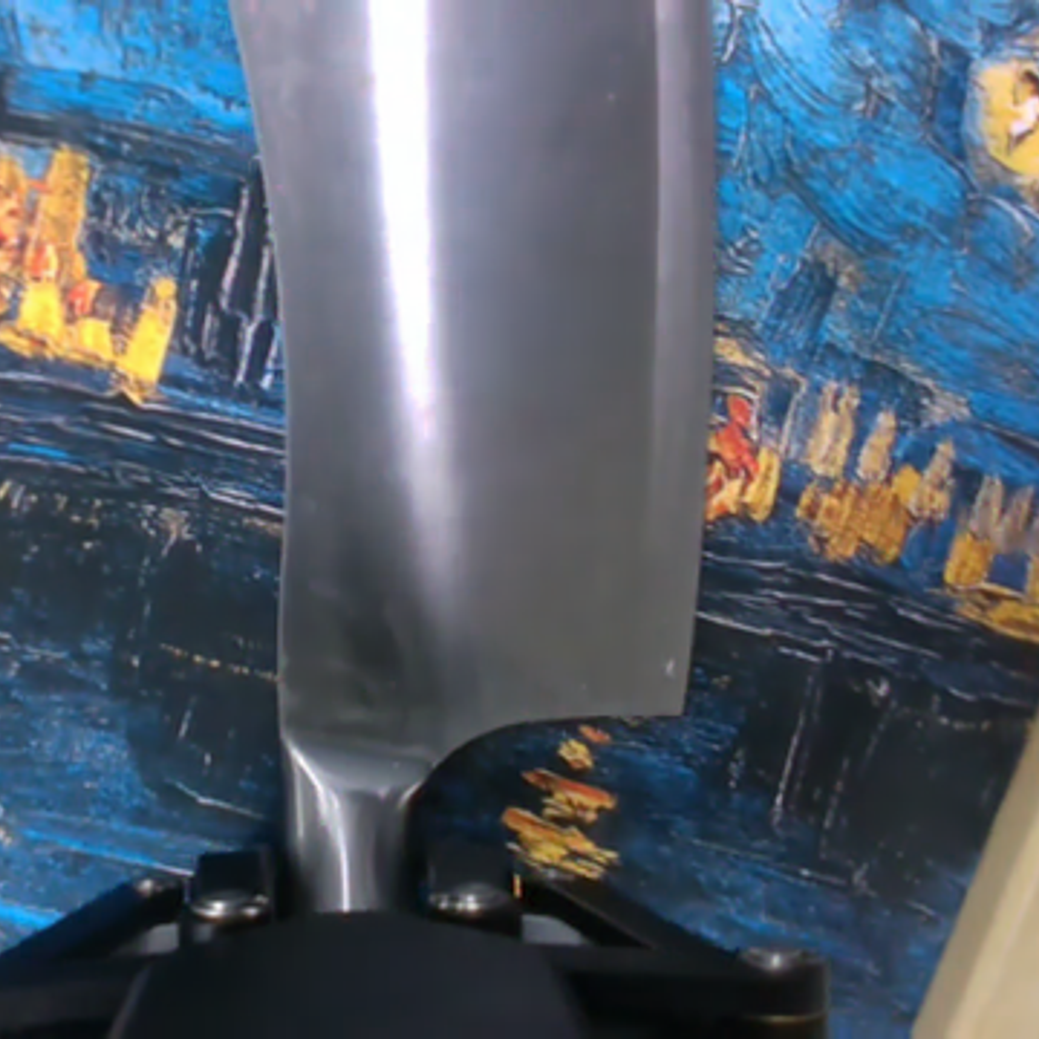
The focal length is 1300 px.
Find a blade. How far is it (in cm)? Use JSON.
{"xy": [486, 128], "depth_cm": 20.7}
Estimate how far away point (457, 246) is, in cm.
21.1
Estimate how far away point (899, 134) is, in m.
0.239
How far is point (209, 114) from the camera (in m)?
0.226
